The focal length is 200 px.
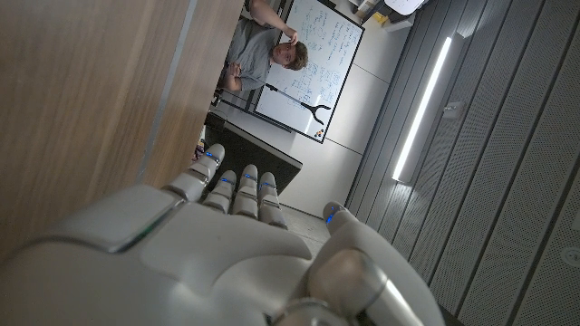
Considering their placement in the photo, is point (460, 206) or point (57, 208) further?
point (460, 206)

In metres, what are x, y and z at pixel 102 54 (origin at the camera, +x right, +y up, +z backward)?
(-0.132, 0.076, -0.145)

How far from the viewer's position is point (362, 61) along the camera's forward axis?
96.26 inches

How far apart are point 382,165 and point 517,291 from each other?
4.481 ft

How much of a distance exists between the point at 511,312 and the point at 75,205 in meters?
1.701

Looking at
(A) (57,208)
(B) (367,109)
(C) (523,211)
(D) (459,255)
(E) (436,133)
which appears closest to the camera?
(A) (57,208)

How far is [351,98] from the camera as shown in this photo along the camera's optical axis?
8.175 feet

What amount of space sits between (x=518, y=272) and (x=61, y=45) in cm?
172.0

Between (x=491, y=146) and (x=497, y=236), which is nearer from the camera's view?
(x=497, y=236)

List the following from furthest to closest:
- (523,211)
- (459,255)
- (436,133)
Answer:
(436,133)
(459,255)
(523,211)

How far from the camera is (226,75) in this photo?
146.4 cm

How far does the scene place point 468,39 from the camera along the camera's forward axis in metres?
1.718

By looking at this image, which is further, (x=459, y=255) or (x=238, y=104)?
(x=238, y=104)

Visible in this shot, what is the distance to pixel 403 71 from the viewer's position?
7.860ft

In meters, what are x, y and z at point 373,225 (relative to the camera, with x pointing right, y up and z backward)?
(0.921, -0.555, -2.109)

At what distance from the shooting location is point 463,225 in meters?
1.341

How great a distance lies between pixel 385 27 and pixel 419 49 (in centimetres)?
46.3

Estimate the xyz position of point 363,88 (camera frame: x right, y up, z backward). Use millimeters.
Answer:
(969, 917, -2502)

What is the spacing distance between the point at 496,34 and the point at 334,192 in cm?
192.4

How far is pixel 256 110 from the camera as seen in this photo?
2.045 metres

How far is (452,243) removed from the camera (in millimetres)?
1372

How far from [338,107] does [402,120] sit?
72.2 cm

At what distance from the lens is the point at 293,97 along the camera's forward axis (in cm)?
210.1
